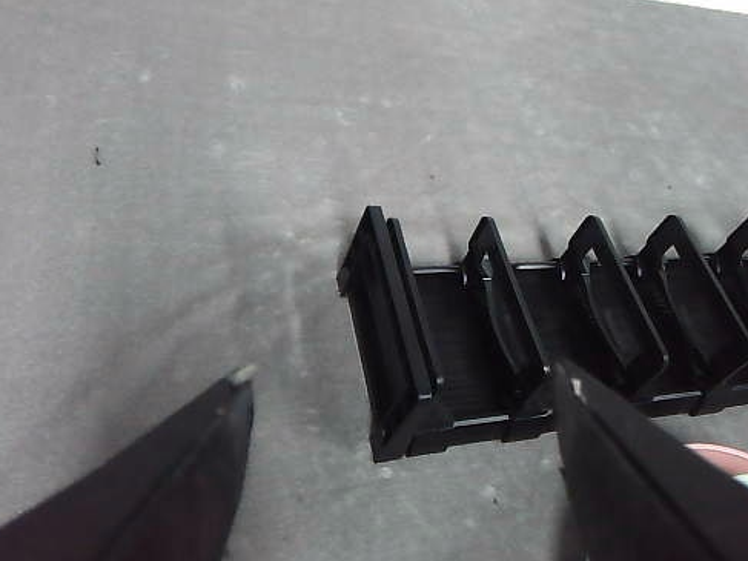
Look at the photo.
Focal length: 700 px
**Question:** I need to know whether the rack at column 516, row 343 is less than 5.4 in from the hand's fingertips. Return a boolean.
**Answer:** false

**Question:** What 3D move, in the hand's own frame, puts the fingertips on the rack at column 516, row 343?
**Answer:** 2.5 in to the right, then 5.3 in down, then 9.5 in forward

